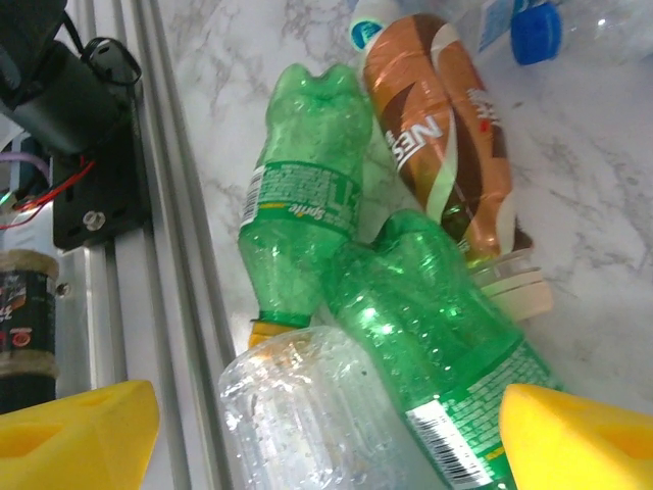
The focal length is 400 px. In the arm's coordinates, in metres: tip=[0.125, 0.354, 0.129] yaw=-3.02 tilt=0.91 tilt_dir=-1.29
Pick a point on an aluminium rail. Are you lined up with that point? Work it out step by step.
Aluminium rail: at (184, 255)
Going straight down, the gripper lands at: (376, 427)
Offset right in the image ≈ -0.119 m
Offset up in the image ≈ 0.102 m
Image right, in the arm's axes = (cos(yaw), sin(yaw)) = (cos(-3.02), sin(-3.02)) = (-0.993, -0.121)
Image up, in the arm's axes = (-sin(yaw), cos(yaw)) = (0.121, -0.993)
Move = offset right × image right + offset up × image up = -0.119 × (-0.993, -0.121) + 0.102 × (0.121, -0.993) = (0.131, -0.087) m
Target = tip + move = (0.125, 0.354) + (0.131, -0.087) = (0.256, 0.267) m
Distance to move = √(0.131² + (-0.087)²) = 0.157 m
Lined up (within 0.02 m)? 0.157 ≥ 0.02, so no
